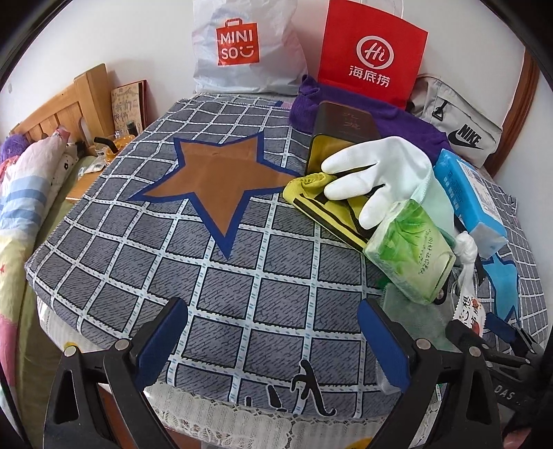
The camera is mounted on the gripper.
I want to know how far pixel <122, 270> is from the camera. 0.146 m.
Okay, pixel <427, 124> versus pixel <270, 184>: which one's closer to the camera? Pixel <270, 184>.
Which one is more distant from the lens: pixel <238, 249> or pixel <187, 164>? Pixel <187, 164>.
Depth to pixel <304, 227>, please. 0.188 m.
How far is pixel <339, 307> from where the picture was taken? 0.150 m.
Based on this photo, what's the distance between pixel <122, 270> and pixel <270, 184>? 0.166 m.
